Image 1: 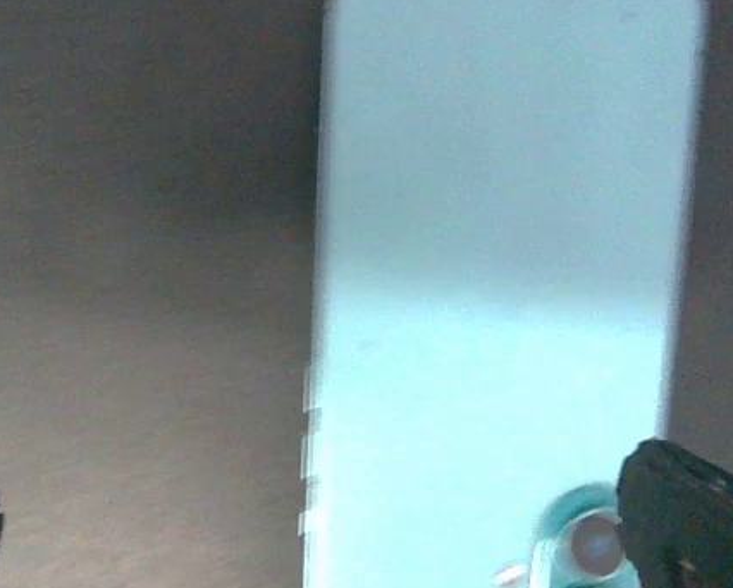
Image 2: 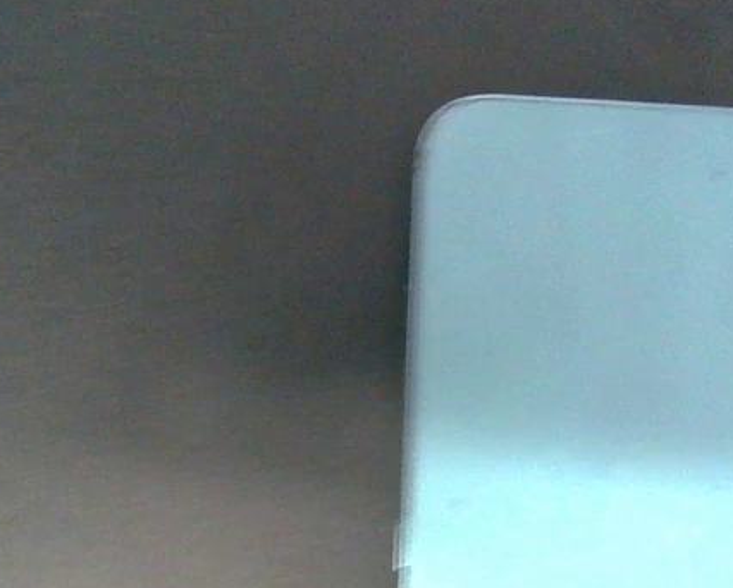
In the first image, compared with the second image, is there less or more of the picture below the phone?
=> more
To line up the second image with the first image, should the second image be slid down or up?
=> up
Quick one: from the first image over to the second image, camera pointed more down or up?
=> up
